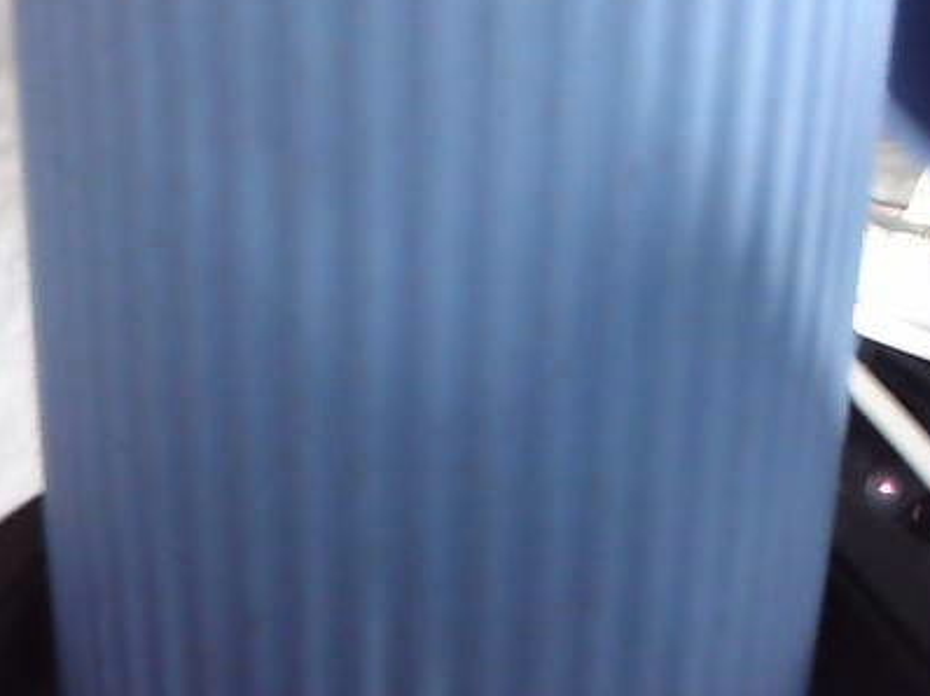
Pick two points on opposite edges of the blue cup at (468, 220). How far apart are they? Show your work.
Physical size ≈ 5.6 cm
Edge pixels: (31, 220), (861, 220)
Apparent size = 861 - 31 = 830 px
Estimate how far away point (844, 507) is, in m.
0.099
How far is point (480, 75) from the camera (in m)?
0.058
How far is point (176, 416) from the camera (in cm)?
6.5
